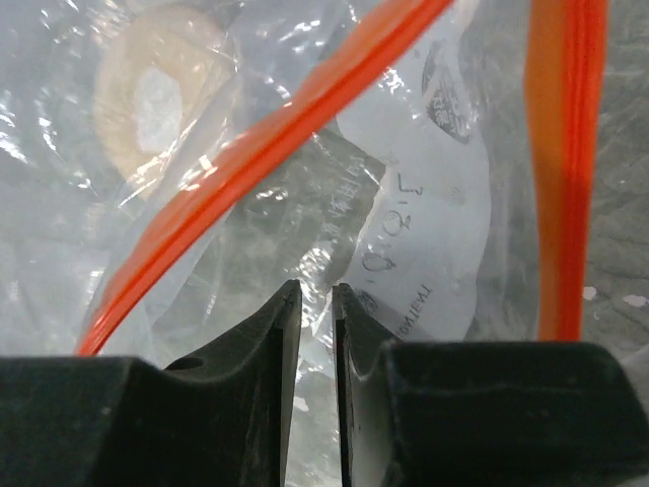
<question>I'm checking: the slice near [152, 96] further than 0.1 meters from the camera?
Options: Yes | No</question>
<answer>Yes</answer>
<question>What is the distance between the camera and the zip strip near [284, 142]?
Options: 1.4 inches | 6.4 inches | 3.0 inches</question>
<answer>6.4 inches</answer>
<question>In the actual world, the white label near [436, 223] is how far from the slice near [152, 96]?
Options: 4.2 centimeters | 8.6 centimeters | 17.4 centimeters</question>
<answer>17.4 centimeters</answer>
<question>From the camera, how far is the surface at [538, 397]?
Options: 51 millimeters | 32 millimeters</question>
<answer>32 millimeters</answer>
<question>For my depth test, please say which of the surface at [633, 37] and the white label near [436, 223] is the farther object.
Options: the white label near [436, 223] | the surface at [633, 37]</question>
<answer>the white label near [436, 223]</answer>
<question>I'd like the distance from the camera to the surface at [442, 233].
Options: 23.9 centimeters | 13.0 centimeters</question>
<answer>13.0 centimeters</answer>
